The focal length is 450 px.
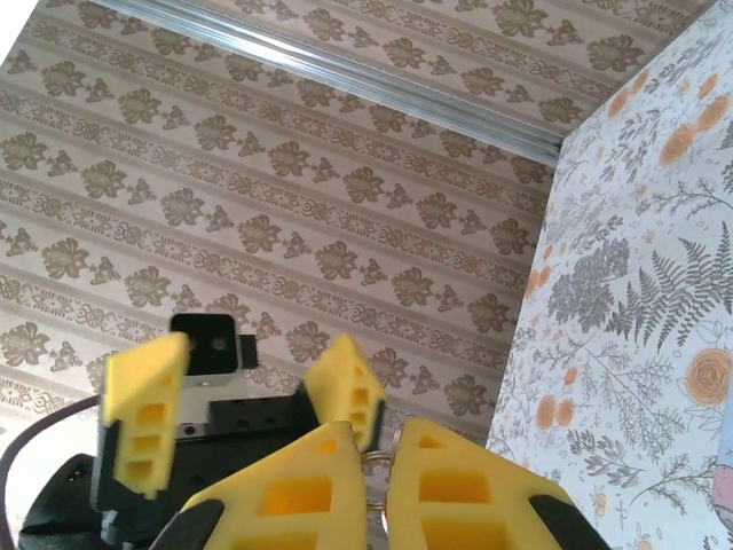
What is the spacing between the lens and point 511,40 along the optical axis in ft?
2.065

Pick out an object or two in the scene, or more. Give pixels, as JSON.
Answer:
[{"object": "key", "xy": [375, 463]}]

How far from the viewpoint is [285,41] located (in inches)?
30.47

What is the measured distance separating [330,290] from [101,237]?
1.243ft

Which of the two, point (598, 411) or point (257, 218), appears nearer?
point (598, 411)

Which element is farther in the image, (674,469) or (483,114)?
(483,114)

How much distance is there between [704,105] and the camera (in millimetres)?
407

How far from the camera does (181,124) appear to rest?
2.502 ft

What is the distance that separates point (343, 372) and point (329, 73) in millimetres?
698

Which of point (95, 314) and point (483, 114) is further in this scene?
point (483, 114)

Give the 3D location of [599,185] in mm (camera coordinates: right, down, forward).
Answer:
(287, -112, 555)

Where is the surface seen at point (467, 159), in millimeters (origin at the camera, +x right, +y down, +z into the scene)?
(176, -207, 804)

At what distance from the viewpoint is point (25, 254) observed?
2.289ft

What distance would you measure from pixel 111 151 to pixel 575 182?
0.736 m

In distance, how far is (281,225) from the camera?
2.468 feet

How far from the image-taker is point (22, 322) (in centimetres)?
68.1

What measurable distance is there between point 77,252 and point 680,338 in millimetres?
801

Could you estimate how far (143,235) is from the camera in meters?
0.724
